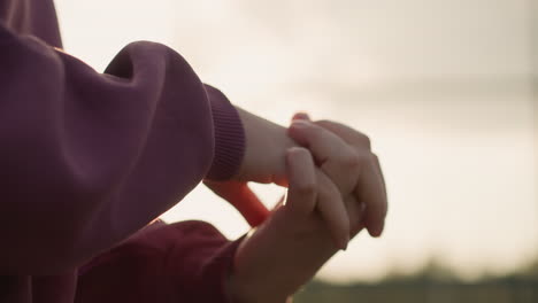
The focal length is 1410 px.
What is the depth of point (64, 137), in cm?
94.8
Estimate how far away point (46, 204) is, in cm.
93.2
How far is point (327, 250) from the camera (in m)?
1.219
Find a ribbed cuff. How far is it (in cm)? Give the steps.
Pixel: (225, 137)
Edge pixels: (220, 91), (229, 178)
Span in the image = sqrt((229 - 220)^2 + (178 - 91)^2) = 87 px
Physical span ≈ 7.0 cm
Distance from the camera = focal length * physical span / span in the image = 1410 * 7.0 / 87 = 113.4 cm
